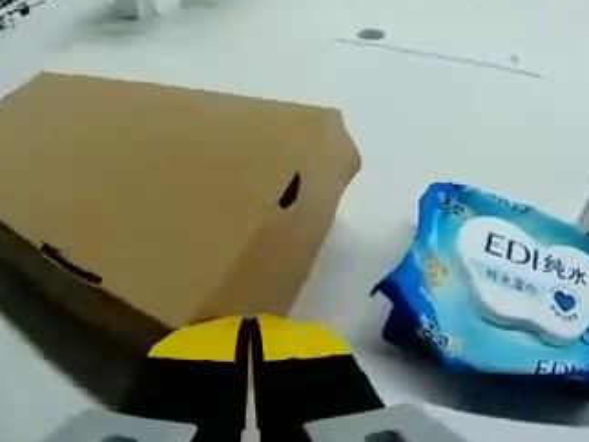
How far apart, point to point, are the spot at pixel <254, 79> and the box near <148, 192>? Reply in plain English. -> Estimated: 12.0 inches.
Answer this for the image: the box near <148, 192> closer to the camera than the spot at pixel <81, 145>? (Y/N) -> Y
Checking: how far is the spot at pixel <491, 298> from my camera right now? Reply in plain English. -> The depth is 7.2 inches.
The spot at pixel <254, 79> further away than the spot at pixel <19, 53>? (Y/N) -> N
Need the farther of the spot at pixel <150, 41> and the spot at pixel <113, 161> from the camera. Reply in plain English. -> The spot at pixel <150, 41> is the more distant one.
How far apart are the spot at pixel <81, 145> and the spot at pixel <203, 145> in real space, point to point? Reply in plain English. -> ~3.1 inches
